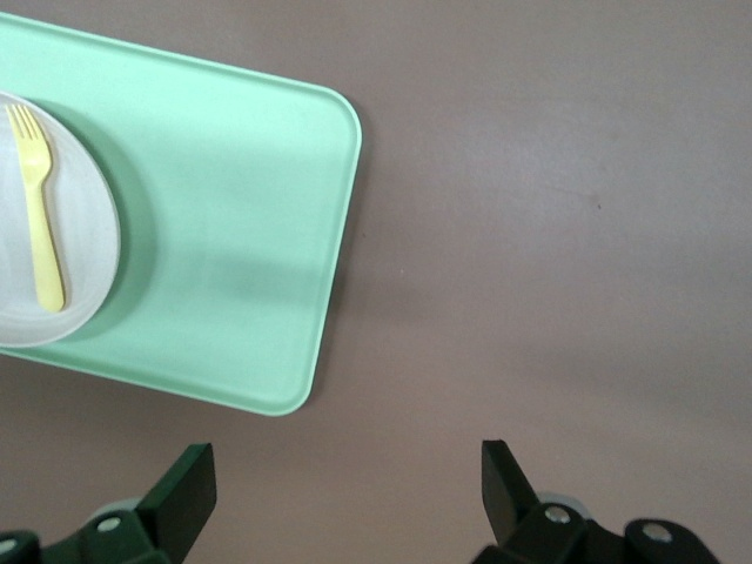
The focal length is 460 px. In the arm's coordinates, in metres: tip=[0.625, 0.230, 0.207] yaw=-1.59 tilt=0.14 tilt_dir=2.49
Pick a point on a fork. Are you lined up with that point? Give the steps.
Fork: pixel (35, 158)
Spot straight below the gripper: (383, 300)
Error right in the picture ≈ -0.261 m
Error up in the picture ≈ 0.113 m
Picture right, in the arm's axes = (cos(yaw), sin(yaw)) = (cos(-1.59), sin(-1.59)) = (-0.019, -1.000)
Picture up, in the arm's axes = (-sin(yaw), cos(yaw)) = (1.000, -0.019)
Move = error right × picture right + error up × picture up = -0.261 × (-0.019, -1.000) + 0.113 × (1.000, -0.019) = (0.118, 0.259) m
Target = tip + move = (0.625, 0.230) + (0.118, 0.259) = (0.743, 0.489) m
Distance to move = √(0.118² + 0.259²) = 0.285 m
Lined up (within 0.02 m)? 0.285 ≥ 0.02, so no
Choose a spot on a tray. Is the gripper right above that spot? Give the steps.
Tray: pixel (228, 163)
Spot straight below the gripper: (383, 300)
Error right in the picture ≈ -0.117 m
Error up in the picture ≈ 0.107 m
Picture right, in the arm's axes = (cos(yaw), sin(yaw)) = (cos(-1.59), sin(-1.59)) = (-0.019, -1.000)
Picture up, in the arm's axes = (-sin(yaw), cos(yaw)) = (1.000, -0.019)
Move = error right × picture right + error up × picture up = -0.117 × (-0.019, -1.000) + 0.107 × (1.000, -0.019) = (0.109, 0.115) m
Target = tip + move = (0.625, 0.230) + (0.109, 0.115) = (0.734, 0.345) m
Distance to move = √(0.109² + 0.115²) = 0.158 m
Lined up (within 0.02 m)? 0.158 ≥ 0.02, so no
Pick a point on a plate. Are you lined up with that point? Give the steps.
Plate: pixel (82, 212)
Spot straight below the gripper: (383, 300)
Error right in the picture ≈ -0.237 m
Error up in the picture ≈ 0.071 m
Picture right, in the arm's axes = (cos(yaw), sin(yaw)) = (cos(-1.59), sin(-1.59)) = (-0.019, -1.000)
Picture up, in the arm's axes = (-sin(yaw), cos(yaw)) = (1.000, -0.019)
Move = error right × picture right + error up × picture up = -0.237 × (-0.019, -1.000) + 0.071 × (1.000, -0.019) = (0.076, 0.236) m
Target = tip + move = (0.625, 0.230) + (0.076, 0.236) = (0.701, 0.466) m
Distance to move = √(0.076² + 0.236²) = 0.248 m
Lined up (within 0.02 m)? 0.248 ≥ 0.02, so no
